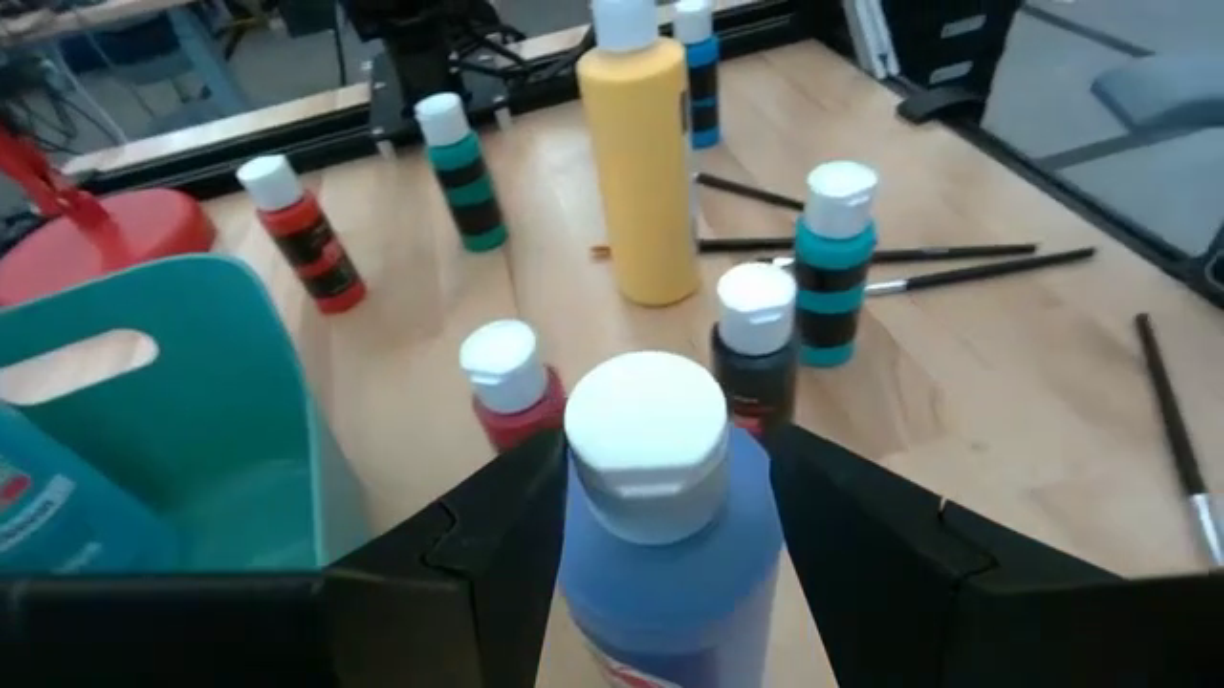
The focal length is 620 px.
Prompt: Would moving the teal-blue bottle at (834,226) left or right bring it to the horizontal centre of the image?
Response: Left

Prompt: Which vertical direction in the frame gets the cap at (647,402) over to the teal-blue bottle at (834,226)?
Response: Up

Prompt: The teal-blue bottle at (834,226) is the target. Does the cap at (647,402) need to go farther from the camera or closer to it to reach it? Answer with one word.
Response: Farther

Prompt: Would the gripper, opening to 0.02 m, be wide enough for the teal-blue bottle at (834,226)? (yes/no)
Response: No

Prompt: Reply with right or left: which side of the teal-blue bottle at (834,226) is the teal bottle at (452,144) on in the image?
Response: Left

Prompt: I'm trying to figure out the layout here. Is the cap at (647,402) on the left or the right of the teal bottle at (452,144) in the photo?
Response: Right

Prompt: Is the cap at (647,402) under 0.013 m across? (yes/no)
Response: No

